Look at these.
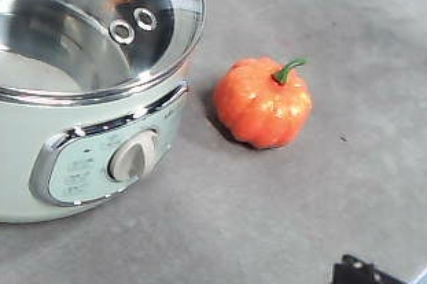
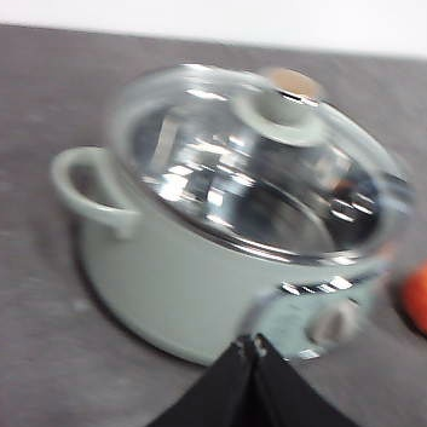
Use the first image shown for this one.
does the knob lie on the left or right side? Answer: Left.
